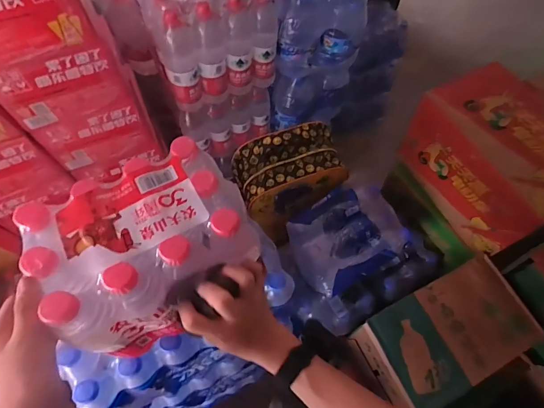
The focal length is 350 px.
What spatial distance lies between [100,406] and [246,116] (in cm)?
99.1

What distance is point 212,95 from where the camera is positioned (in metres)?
1.131

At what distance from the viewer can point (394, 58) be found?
152.1 cm

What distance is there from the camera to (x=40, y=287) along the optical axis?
381 millimetres

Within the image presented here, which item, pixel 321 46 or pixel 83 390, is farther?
pixel 321 46

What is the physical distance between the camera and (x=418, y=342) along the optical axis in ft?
2.095

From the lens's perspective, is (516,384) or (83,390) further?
(516,384)

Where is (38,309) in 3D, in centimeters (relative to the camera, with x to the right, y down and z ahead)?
(-22.6, 10.3, 36.7)

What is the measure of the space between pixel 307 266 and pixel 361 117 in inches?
46.77

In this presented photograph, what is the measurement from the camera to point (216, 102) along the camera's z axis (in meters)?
1.182

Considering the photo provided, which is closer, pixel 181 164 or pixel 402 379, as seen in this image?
pixel 181 164

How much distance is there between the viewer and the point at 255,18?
98.3 cm

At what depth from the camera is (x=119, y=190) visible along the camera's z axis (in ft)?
1.402

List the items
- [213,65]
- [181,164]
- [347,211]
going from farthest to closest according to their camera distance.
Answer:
[213,65] > [347,211] > [181,164]

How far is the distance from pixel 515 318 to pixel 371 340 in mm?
323

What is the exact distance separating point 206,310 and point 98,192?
0.607ft

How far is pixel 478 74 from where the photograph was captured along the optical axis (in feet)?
2.169

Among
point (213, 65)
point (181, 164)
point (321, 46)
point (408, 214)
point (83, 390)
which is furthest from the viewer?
point (321, 46)

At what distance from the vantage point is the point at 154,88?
165.7 centimetres

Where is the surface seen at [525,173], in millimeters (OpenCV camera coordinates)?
(465, -56, 598)

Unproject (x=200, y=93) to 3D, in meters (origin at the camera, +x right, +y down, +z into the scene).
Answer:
(-0.218, -0.342, 1.108)

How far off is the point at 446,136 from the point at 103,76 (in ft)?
2.686

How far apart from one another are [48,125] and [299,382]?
908 millimetres
